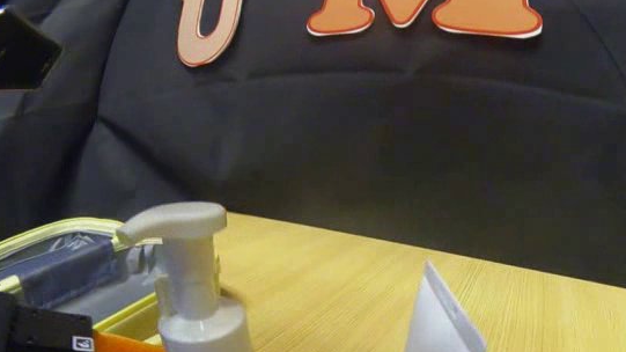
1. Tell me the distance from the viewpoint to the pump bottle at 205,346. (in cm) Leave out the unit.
14.2
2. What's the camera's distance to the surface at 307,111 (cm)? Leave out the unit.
63.6
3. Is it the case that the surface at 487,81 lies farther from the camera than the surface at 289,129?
no
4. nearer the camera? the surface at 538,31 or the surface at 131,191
surface at 538,31
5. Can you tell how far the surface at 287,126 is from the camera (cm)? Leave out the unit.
66.5
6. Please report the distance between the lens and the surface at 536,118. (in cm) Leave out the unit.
42.9
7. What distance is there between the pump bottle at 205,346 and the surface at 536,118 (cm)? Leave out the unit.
47.6
